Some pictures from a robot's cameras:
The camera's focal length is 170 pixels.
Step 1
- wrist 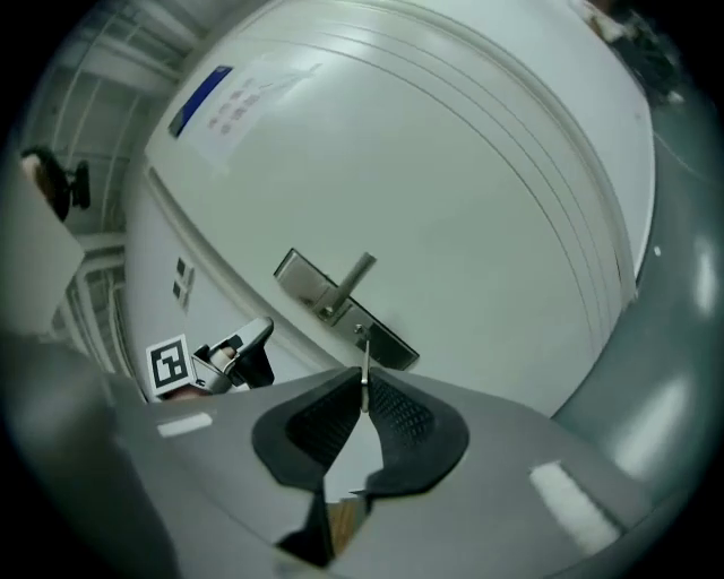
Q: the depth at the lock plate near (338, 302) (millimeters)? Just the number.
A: 313
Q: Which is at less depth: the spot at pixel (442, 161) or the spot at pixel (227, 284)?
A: spot at pixel (442, 161)
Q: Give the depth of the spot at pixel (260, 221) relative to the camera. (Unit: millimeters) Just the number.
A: 294
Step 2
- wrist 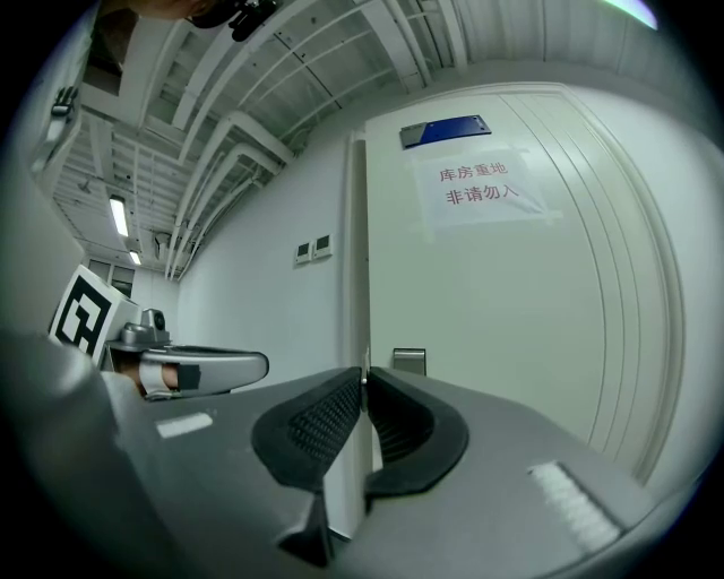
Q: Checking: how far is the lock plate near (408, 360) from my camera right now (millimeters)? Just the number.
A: 339
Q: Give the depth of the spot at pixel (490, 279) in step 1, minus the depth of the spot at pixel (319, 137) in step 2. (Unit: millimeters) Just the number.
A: -546
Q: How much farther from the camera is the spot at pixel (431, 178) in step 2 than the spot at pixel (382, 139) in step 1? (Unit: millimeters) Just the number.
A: 140
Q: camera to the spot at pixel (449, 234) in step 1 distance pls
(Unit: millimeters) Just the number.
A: 282
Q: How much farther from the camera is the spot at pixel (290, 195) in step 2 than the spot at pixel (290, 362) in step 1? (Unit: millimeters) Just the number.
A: 397
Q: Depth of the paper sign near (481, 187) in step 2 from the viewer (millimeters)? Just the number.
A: 341
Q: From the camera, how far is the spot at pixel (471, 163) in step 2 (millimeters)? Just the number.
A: 359
